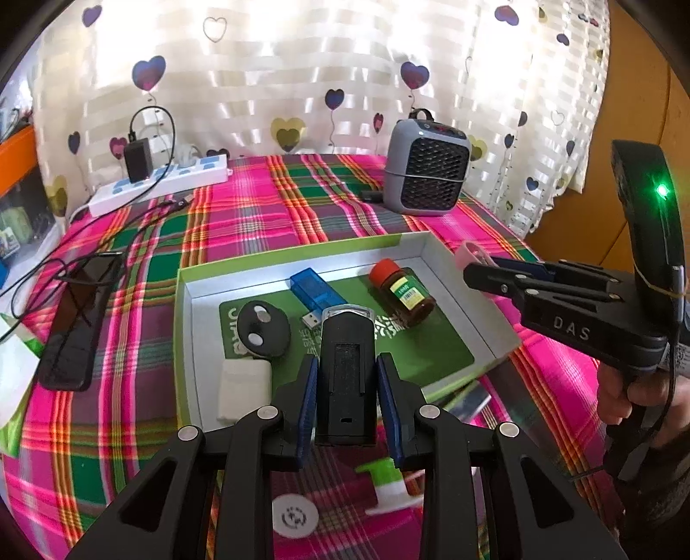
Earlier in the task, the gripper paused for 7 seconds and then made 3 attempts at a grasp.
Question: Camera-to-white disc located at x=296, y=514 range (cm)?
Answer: That's 10.0 cm.

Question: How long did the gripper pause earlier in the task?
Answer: 7 seconds

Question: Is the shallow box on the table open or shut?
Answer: It is open.

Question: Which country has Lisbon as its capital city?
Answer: Lisbon is the capital city of Portugal.

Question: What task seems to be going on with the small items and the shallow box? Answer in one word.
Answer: Sorting

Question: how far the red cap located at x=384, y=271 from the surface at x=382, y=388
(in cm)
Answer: 13.4 cm

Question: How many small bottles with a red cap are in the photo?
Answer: There is one small bottle with a red cap.

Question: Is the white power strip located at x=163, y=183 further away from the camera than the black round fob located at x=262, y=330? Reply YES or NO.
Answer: YES

